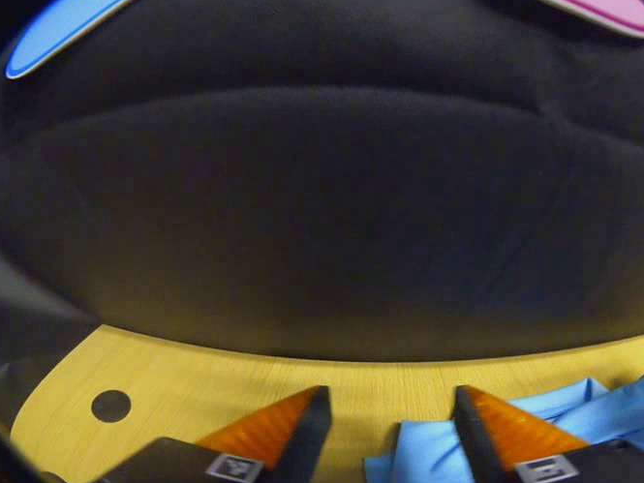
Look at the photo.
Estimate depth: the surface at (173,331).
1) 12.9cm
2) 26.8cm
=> 2
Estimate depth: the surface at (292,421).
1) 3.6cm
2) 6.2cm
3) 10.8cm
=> 3
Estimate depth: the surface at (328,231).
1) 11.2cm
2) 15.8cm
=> 2
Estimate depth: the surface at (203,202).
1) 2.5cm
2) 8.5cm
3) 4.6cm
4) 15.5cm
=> 4
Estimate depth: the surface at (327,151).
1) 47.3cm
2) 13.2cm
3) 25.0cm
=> 2
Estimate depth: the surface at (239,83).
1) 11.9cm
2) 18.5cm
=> 1
